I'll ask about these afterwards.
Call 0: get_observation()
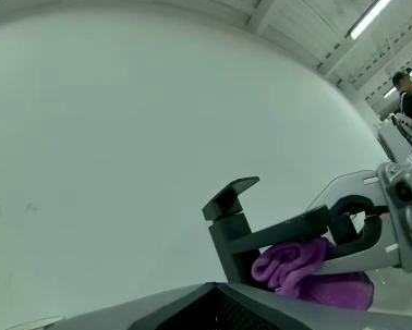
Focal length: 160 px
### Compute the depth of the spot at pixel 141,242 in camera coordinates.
About 20.4cm from the camera.

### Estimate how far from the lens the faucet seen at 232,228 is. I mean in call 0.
Roughly 18.9cm.

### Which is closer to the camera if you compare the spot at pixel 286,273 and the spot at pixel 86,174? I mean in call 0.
the spot at pixel 286,273

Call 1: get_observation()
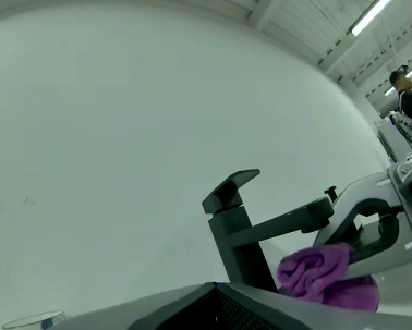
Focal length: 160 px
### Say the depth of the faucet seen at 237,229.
Its depth is about 18.6cm.

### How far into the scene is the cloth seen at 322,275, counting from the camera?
Approximately 10.5cm.

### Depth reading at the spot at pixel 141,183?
That's 24.9cm.

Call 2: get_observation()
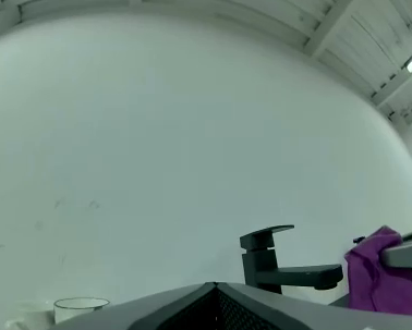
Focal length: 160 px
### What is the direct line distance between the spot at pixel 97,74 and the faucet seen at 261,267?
My estimate is 64.6cm.

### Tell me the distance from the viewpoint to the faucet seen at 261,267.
Roughly 19.8cm.

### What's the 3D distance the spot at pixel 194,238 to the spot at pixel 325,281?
Just about 20.8cm.

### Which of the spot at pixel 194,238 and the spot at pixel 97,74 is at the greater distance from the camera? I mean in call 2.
My answer is the spot at pixel 97,74.

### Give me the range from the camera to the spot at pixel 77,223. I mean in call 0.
Roughly 18.7cm.

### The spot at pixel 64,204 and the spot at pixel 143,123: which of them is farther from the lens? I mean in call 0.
The spot at pixel 143,123 is the farther one.

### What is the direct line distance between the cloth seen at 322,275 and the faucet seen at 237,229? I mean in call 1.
Estimated: 10.8cm.

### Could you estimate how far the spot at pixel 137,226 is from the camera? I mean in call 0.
21.5cm or so.

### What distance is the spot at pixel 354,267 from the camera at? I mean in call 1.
About 9.9cm.

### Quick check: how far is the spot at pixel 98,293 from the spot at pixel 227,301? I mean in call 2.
My estimate is 23.3cm.

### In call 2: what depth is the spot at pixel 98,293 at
Looks like 17.6cm.

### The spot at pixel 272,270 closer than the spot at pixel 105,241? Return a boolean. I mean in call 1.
false

